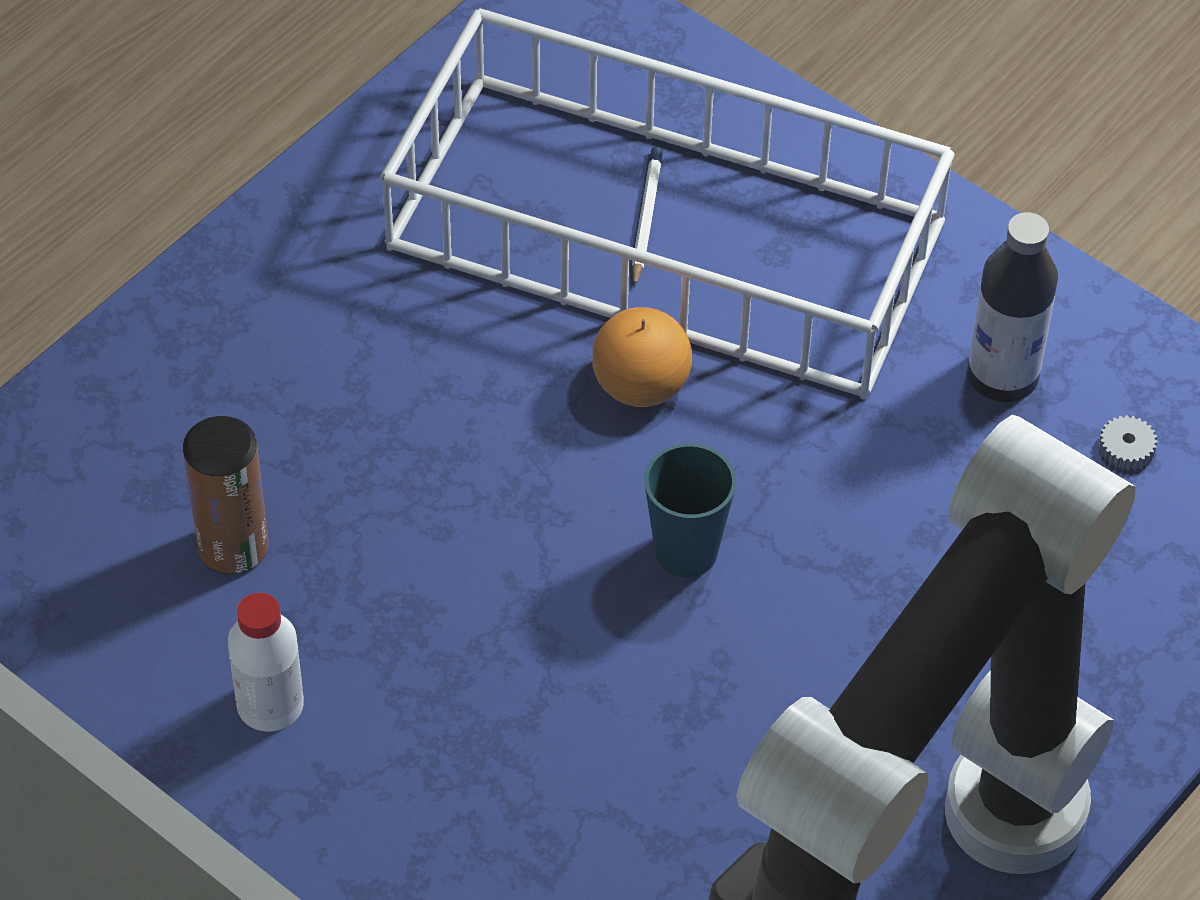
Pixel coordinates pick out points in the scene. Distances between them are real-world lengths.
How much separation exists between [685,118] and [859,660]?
1.777ft

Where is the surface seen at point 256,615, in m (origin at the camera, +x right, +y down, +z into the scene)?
(-0.239, 0.115, 2.373)

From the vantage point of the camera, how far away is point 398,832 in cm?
241.2

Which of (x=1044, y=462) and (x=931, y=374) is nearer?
(x=1044, y=462)

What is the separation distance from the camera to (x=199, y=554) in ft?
8.337

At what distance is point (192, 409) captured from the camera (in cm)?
262.9

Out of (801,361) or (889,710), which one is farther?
(801,361)

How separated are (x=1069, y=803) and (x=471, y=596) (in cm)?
46.8

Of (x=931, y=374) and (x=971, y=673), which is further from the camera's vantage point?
(x=931, y=374)

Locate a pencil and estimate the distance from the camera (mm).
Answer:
(647, 208), 2741 mm

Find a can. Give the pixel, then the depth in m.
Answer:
(226,494), 2.452 m

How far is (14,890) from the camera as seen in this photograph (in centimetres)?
205.1

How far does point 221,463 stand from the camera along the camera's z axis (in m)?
2.434

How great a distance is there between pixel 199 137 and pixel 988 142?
0.908 metres

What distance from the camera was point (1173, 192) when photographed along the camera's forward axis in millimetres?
3885

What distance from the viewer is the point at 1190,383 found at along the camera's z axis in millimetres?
2654

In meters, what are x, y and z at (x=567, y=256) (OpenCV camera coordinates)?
(-0.025, -0.150, 2.646)

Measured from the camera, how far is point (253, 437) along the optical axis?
2451 mm

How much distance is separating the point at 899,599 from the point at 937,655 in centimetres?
55.5
